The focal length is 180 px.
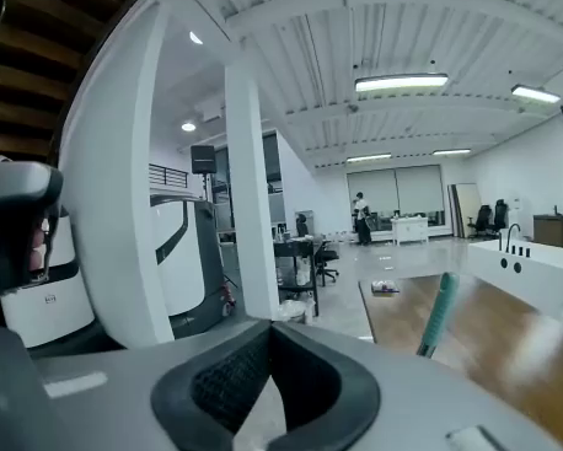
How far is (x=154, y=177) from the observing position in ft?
19.468

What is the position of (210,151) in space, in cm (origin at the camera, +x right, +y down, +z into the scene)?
(-82.1, -86.8, 201.3)

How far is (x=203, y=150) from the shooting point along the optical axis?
1.977 m

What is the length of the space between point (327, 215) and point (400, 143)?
3.147 metres

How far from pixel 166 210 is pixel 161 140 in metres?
7.200

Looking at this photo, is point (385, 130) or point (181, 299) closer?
point (181, 299)

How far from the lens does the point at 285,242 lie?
6.397 ft

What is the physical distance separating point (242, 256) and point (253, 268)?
5.40 inches

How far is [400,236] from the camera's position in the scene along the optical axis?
4.911 metres

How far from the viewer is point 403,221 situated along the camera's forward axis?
4820mm

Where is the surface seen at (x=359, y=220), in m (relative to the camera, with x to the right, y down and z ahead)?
(2.466, -0.160, 5.659)

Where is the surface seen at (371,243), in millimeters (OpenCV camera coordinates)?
(2919, 587, 5689)

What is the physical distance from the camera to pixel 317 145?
14.598ft

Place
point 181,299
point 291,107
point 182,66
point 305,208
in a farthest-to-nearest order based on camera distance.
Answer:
1. point 305,208
2. point 182,66
3. point 291,107
4. point 181,299

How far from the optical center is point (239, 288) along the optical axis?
7.500 ft

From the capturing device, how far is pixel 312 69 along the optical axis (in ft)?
6.174

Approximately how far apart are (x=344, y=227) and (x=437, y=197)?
120.54 inches

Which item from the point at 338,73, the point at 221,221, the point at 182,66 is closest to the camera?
the point at 338,73

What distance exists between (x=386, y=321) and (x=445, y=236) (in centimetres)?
651.3

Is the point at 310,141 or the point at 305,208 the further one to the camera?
the point at 305,208

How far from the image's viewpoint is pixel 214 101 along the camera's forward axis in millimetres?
5092

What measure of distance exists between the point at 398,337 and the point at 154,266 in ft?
3.203

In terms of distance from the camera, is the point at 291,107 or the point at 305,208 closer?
the point at 291,107
